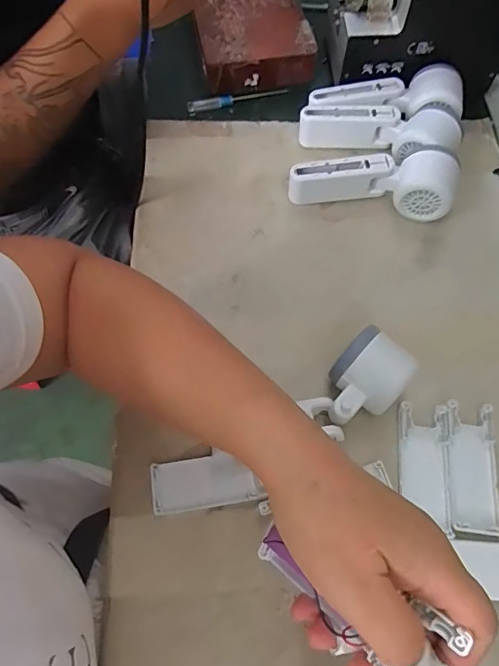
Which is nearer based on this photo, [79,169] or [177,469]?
[177,469]

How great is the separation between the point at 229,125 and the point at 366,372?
335 millimetres

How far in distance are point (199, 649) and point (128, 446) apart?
0.513 ft

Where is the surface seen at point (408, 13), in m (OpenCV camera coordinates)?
(0.159, -0.319, 0.482)

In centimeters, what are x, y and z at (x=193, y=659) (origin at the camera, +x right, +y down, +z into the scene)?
(-4.0, 23.0, 34.1)

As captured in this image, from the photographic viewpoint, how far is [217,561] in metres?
0.365

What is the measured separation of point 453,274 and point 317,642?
0.357 m

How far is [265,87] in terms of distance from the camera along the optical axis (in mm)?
576

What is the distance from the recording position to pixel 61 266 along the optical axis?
0.286 meters

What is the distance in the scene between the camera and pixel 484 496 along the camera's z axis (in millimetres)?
382

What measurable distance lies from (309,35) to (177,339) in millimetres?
467

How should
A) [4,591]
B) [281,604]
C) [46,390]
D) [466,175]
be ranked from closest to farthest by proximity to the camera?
[4,591]
[281,604]
[466,175]
[46,390]

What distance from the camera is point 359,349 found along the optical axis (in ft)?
1.258

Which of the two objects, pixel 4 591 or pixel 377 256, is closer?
pixel 4 591

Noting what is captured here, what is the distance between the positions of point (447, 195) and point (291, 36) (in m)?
0.264

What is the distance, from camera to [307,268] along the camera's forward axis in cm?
47.3

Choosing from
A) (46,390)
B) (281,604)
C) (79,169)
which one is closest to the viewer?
(281,604)

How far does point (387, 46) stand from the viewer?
1.679 ft

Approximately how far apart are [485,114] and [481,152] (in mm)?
59

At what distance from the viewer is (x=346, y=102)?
0.518m

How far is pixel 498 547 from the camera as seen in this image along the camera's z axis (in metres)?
0.363

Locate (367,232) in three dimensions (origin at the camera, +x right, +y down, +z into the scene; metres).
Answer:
(0.120, -0.102, 0.490)

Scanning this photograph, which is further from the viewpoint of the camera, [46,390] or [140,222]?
[46,390]
